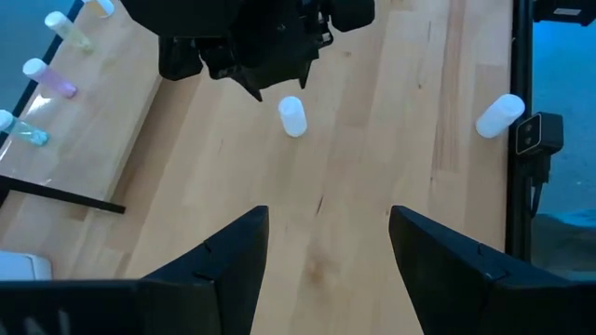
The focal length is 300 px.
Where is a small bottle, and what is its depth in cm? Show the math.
Pixel: (291, 107)
Endpoints: (281, 120), (303, 113)
Span in pixels = √((303 − 281)² + (120 − 113)²) = 23 px
Actual span ≈ 3.1 cm
Depth = focal length × actual span / span in pixels = 300 × 3.1 / 23 = 40.4 cm
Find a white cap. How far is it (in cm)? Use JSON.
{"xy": [33, 68], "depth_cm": 40.3}
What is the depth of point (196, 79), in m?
0.500
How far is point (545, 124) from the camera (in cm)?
35.4
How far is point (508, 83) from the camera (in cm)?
44.0
